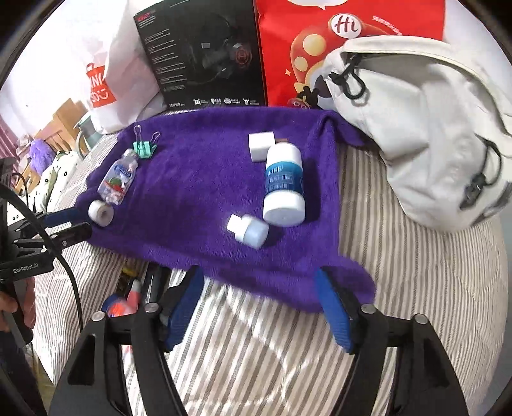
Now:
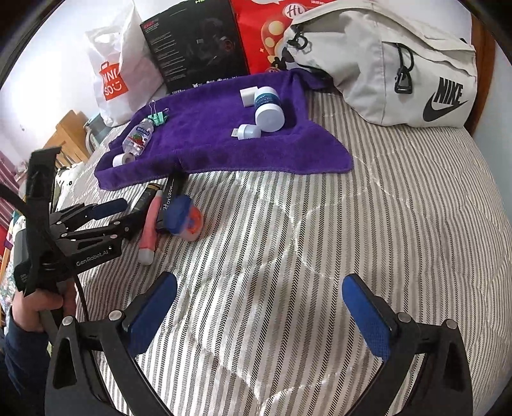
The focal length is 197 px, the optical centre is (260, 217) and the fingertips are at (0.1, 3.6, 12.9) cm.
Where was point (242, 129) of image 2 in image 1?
[245, 225]
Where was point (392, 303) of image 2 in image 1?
out of view
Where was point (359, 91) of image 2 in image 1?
[414, 186]
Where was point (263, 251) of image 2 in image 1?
[249, 392]
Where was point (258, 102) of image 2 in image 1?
[271, 180]
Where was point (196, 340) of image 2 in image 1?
out of view
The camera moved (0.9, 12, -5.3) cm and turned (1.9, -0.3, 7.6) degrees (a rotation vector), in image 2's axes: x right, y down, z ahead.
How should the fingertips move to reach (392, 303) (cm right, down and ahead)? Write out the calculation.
Match in image 1: out of view, so can't triangulate
Depth ≈ 11.9 cm
Right of the camera ≈ 10.5 cm
Down from the camera ≈ 6.8 cm
From the fingertips = (right, down, depth) - fingertips = (10.5, 6.8, 11.9) - (0.1, 3.6, 12.9) = (10.4, 3.2, -1.0) cm
Is that point where the fingertips would close? no
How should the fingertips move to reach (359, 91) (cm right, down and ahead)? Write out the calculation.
Match in image 1: (414, 186)
Lens distortion: too large to triangulate
Depth ≈ 19.6 cm
Right of the camera ≈ 13.1 cm
Down from the camera ≈ -16.7 cm
From the fingertips = (right, down, depth) - fingertips = (13.1, -16.7, 19.6) - (0.1, 3.6, 12.9) = (13.0, -20.3, 6.7) cm
Is that point where the fingertips would close? no
